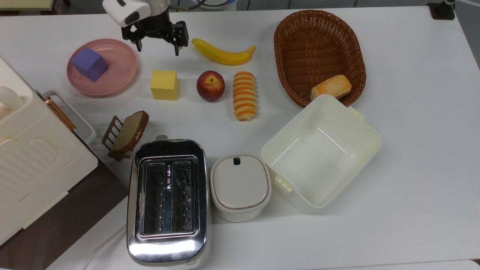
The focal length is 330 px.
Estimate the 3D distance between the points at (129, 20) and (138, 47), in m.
0.171
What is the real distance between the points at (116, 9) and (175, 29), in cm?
15.4
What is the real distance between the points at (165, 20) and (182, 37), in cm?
6.3
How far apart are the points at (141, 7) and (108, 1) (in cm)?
6.5
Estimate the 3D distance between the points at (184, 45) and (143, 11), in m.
0.160
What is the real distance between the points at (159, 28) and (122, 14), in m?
0.100
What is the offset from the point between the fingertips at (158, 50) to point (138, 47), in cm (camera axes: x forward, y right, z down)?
-2.5, -4.3, -0.1
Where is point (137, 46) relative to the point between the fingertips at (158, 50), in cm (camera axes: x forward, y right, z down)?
-2.7, -4.6, -0.2
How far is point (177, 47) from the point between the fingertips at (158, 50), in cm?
5.8
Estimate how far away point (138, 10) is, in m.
0.643
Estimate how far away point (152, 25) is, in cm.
70.6
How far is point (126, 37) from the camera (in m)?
0.784
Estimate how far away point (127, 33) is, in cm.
77.3
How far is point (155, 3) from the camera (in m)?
0.645
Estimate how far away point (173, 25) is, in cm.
75.4
